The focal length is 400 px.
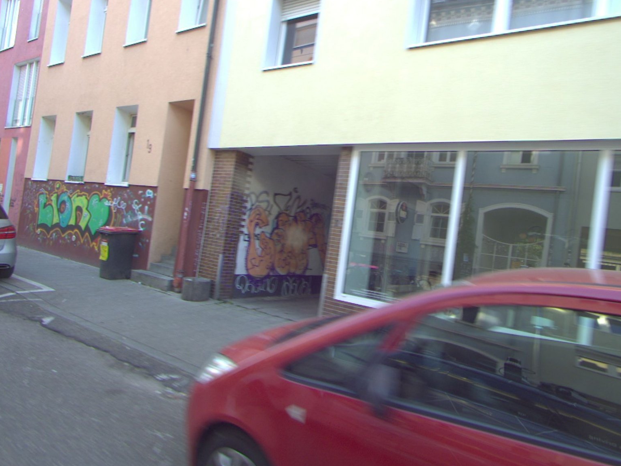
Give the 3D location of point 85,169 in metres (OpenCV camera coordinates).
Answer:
(-6.10, -1.66, 11.44)

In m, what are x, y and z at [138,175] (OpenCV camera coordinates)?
(-3.83, -1.22, 9.31)

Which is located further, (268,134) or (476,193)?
(476,193)

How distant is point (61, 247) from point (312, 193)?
22.5 feet

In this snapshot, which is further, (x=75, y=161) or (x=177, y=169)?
(x=75, y=161)

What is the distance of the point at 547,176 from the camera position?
7.33 meters

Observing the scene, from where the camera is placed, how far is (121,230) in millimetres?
8594

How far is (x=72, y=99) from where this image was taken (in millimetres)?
11510

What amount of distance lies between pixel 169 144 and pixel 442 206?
6493 mm

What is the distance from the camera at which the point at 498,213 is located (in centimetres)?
1001

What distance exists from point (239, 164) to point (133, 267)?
11.4ft

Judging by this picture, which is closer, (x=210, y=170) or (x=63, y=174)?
(x=210, y=170)

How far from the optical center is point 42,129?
1260 centimetres

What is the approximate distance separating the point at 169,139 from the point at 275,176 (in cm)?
246

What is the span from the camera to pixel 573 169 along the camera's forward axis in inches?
259

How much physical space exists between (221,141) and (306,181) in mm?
2454

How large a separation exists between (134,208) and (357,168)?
563 cm

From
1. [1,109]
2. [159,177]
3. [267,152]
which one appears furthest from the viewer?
[1,109]

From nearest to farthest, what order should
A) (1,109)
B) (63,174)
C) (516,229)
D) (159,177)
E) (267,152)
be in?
(267,152), (159,177), (516,229), (63,174), (1,109)

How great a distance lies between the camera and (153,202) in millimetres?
8931

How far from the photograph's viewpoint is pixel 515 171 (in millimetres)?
7323

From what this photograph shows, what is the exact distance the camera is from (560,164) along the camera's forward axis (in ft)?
20.9

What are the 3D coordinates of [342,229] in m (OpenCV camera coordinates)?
(0.51, -0.05, 6.22)
